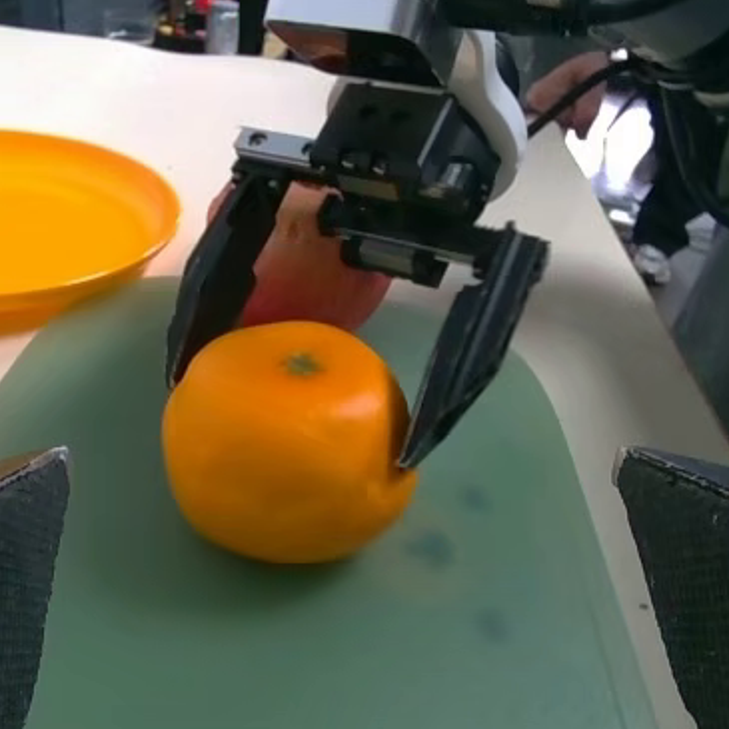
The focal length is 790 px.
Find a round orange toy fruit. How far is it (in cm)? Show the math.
Location: (286, 414)
Edge pixels: (164, 457), (404, 431)
Size in pixels = √((404 − 164)² + (457 − 431)²) = 241 px
Real size ≈ 6.5 cm
Depth = focal length × real size ÷ size in pixels = 790 × 6.5 ÷ 241 = 21.3 cm
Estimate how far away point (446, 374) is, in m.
0.21
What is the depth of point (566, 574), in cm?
24.4
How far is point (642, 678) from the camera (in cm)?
21.4
